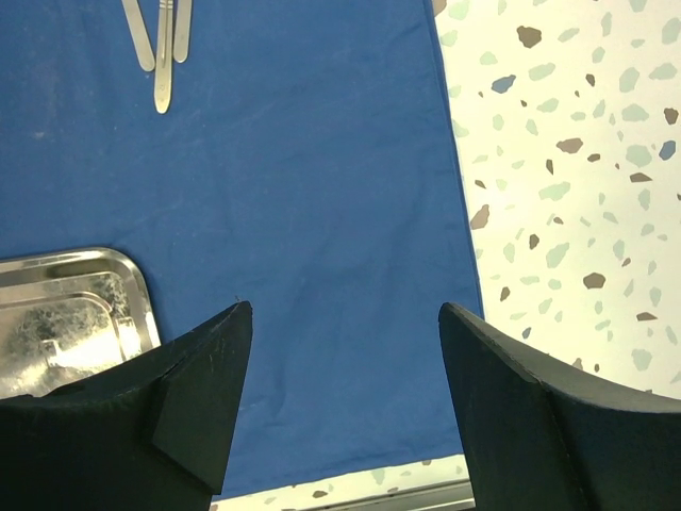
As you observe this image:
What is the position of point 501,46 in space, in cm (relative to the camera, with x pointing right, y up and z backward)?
(11.4, 16.1, -31.0)

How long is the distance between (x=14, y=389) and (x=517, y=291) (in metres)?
0.42

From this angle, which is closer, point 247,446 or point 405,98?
point 405,98

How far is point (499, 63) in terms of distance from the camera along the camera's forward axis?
1.025 ft

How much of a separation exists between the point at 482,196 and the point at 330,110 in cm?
13.5

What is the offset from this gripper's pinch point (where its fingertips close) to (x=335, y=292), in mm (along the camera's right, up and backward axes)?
(-9, -6, -185)

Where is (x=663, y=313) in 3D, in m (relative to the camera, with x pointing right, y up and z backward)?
(0.271, -0.044, -0.357)

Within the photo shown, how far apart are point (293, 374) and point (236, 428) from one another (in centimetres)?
6.9

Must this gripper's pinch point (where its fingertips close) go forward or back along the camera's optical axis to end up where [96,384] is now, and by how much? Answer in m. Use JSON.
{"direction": "back", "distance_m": 0.073}

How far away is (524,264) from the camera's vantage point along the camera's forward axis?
0.34m

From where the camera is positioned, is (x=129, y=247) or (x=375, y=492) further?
(x=375, y=492)

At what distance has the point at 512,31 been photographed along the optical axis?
1.012ft

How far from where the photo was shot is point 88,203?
0.31 metres

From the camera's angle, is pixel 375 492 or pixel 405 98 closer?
pixel 405 98

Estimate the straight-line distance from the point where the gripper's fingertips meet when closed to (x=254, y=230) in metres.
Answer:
0.19

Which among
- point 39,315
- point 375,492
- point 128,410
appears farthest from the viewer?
point 375,492

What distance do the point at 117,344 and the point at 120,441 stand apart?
0.31 metres

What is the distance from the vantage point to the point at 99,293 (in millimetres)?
326

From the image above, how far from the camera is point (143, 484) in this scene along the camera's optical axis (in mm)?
72

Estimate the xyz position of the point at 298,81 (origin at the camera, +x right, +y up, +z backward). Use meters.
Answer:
(-0.037, 0.132, -0.305)

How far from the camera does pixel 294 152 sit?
31.4cm

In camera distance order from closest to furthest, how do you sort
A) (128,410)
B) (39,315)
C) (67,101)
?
(128,410) → (67,101) → (39,315)

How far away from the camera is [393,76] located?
30.7 centimetres

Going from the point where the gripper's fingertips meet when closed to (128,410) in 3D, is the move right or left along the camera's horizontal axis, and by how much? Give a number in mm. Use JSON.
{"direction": "left", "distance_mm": 34}

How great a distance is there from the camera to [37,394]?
0.34 meters

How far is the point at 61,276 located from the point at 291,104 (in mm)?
222

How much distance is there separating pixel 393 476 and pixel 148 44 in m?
0.40
